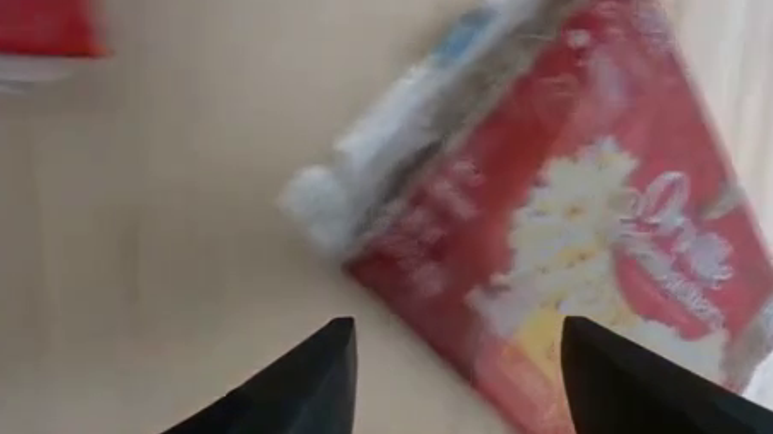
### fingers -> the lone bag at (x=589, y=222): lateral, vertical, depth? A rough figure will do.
Move the gripper 35 mm to the right, 10 mm up and 40 mm forward.

